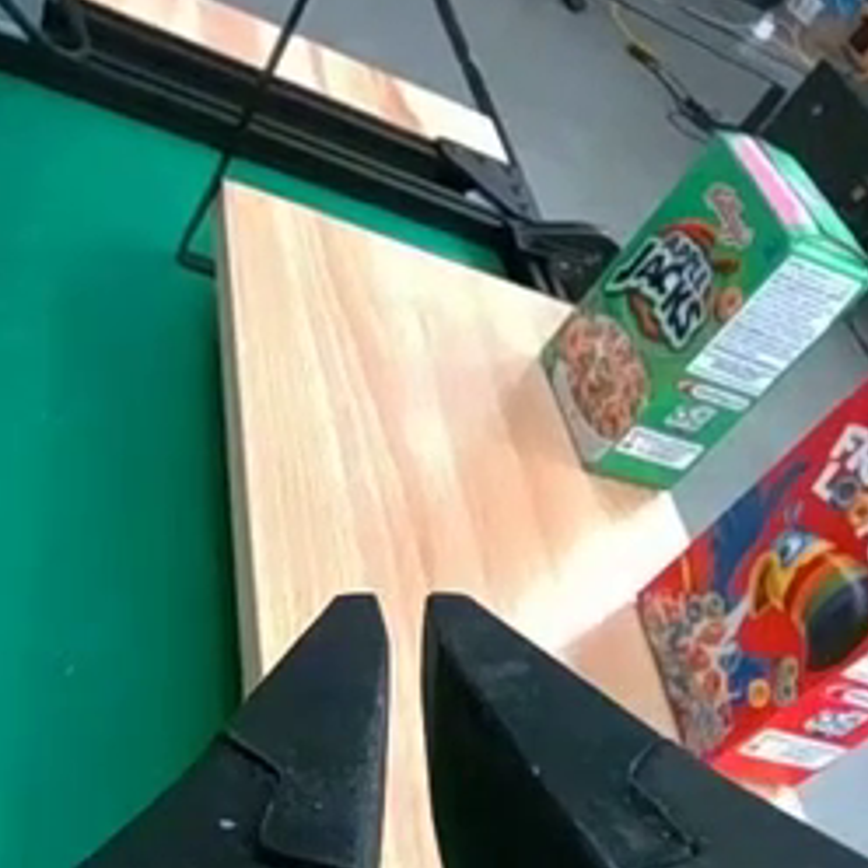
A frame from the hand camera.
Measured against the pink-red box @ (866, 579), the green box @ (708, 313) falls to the left in the image.
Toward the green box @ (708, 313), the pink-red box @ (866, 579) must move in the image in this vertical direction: up.
